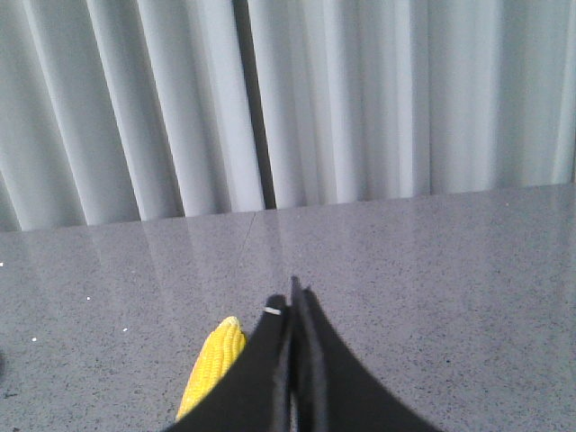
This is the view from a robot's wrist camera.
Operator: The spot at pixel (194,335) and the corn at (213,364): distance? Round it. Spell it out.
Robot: Twelve centimetres.
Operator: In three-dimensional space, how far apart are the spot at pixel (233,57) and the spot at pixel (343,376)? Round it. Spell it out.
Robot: Seventy-one centimetres.
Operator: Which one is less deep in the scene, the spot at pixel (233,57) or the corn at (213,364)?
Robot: The corn at (213,364).
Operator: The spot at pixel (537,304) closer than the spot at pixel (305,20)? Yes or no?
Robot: Yes.
